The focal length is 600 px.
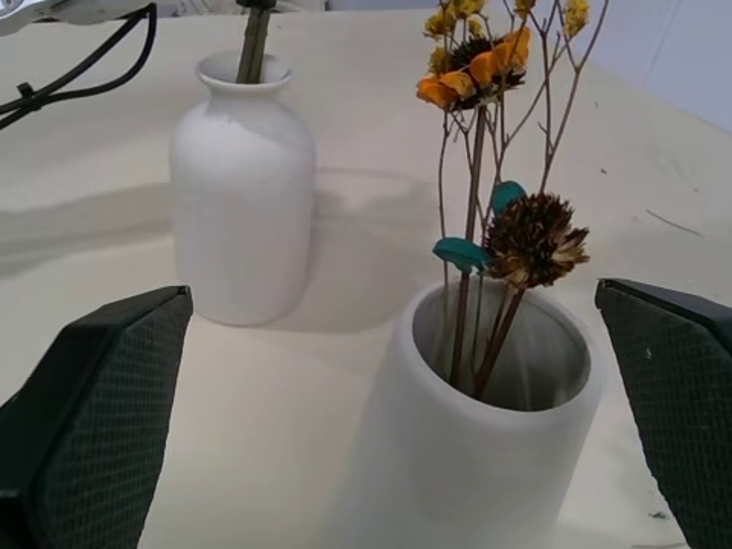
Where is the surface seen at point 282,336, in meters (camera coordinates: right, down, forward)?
(-0.047, 0.035, 0.341)

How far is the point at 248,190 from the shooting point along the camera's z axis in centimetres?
29.2

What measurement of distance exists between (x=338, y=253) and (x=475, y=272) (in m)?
0.222

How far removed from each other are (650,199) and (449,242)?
0.401 m

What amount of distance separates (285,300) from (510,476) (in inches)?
7.98

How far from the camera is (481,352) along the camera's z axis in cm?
19.3

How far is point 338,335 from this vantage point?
0.346 m

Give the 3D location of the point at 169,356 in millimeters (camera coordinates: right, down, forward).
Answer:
(-30, 12, 91)

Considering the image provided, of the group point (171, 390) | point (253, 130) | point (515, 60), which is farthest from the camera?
point (253, 130)

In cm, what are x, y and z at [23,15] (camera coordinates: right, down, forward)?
(-16.4, -12.4, 27.8)

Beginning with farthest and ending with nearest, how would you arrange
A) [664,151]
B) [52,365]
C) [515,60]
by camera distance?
[664,151] > [515,60] > [52,365]

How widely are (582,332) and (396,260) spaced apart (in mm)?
230

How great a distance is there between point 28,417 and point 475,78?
145mm

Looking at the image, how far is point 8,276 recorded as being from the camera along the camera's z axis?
13.77 inches

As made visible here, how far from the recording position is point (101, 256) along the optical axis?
0.371 m

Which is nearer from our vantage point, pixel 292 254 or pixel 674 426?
pixel 674 426

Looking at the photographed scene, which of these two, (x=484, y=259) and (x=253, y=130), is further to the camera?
(x=253, y=130)

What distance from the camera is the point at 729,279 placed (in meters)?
0.429

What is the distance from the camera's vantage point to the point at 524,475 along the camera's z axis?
0.160 meters

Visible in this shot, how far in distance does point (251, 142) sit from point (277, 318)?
110 mm

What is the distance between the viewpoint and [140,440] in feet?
0.256

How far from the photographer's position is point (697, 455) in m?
0.076

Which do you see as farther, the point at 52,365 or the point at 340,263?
the point at 340,263
